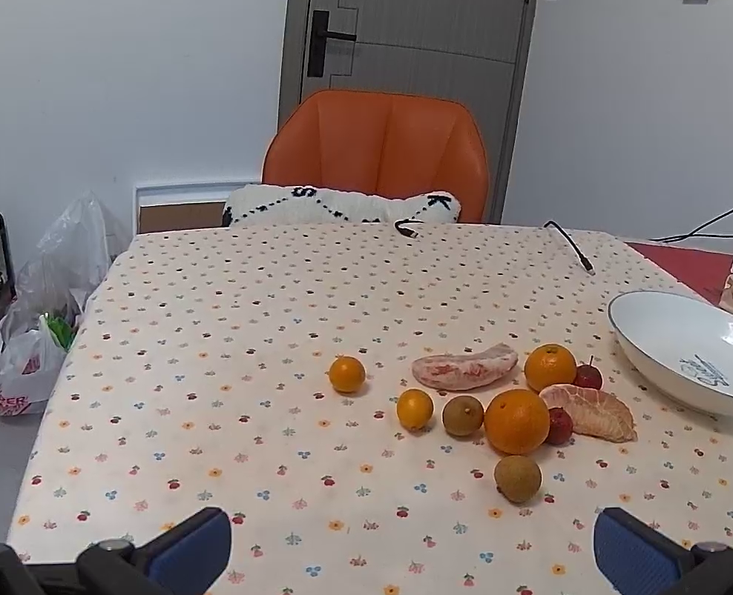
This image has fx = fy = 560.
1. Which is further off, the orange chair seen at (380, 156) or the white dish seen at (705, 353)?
the orange chair
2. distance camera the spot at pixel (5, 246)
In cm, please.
around 168.4 cm
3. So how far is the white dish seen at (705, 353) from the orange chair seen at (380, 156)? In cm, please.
around 87.3 cm
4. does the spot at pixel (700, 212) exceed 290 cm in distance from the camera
no
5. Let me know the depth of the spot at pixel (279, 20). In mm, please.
around 1693 mm
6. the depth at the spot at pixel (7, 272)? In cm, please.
around 171.9 cm
